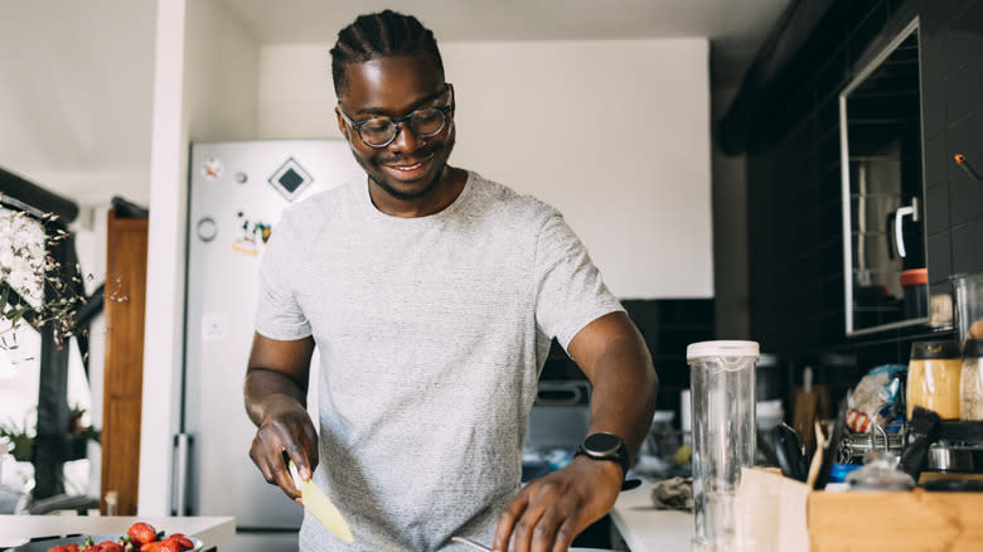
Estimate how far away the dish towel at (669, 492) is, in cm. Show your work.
Opposite edges: (650, 494), (693, 494)
Physical span: about 10.1 cm
Span in pixels = 693 - 650 = 43 px
Focal length: about 920 px
Distance = focal length * physical span / span in pixels = 920 * 10.1 / 43 = 216.1 cm
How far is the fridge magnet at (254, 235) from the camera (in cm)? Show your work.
Opposite edges: (234, 216), (271, 232)
Physical span: about 13.2 cm
Span in pixels = sqrt((271 - 234)^2 + (232 - 216)^2) = 40 px
Distance = focal length * physical span / span in pixels = 920 * 13.2 / 40 = 303.6 cm
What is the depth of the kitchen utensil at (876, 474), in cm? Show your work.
Opposite edges: (846, 482), (915, 482)
Physical span: about 6.0 cm
Span in pixels = 915 - 846 = 69 px
Distance = focal length * physical span / span in pixels = 920 * 6.0 / 69 = 80.0 cm
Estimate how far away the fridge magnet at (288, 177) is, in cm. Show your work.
Opposite edges: (303, 166), (277, 192)
Physical span: about 12.1 cm
Span in pixels = sqrt((303 - 277)^2 + (192 - 166)^2) = 37 px
Distance = focal length * physical span / span in pixels = 920 * 12.1 / 37 = 300.9 cm
